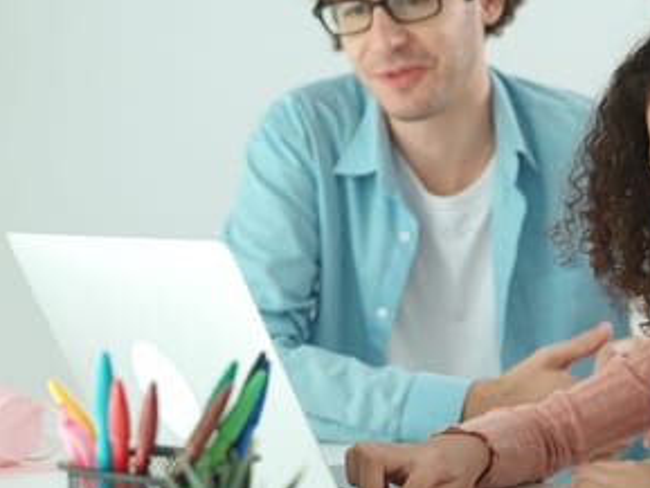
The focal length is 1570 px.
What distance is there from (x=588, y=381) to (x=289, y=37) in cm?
165

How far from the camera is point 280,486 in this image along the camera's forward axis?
3.43 ft

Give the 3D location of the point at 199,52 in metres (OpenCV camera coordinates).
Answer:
(-0.23, -0.35, 2.87)

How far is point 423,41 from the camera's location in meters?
2.02

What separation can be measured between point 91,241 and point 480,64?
1.19 m

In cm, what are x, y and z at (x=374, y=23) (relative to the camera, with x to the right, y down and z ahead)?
(6, -28, 200)

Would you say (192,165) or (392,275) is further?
(192,165)

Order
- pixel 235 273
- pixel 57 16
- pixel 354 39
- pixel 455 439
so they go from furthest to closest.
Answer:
pixel 57 16, pixel 354 39, pixel 455 439, pixel 235 273

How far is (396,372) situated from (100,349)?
736mm

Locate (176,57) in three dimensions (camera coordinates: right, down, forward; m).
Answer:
(-0.27, -0.34, 2.85)

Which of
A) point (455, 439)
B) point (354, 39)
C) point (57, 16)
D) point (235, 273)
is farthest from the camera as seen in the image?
point (57, 16)

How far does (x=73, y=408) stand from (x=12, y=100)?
1838 mm

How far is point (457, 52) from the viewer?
2065 mm

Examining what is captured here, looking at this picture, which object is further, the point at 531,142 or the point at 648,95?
the point at 531,142

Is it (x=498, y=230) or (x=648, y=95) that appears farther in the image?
(x=498, y=230)

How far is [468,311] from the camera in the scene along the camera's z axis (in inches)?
83.0

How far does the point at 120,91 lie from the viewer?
9.16 feet

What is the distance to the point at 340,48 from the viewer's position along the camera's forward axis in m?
2.21

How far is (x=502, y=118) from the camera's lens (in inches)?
84.2

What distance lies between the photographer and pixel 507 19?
2313mm

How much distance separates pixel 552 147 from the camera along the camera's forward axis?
2.14 meters

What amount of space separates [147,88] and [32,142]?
23cm

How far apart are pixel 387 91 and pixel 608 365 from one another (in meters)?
0.68
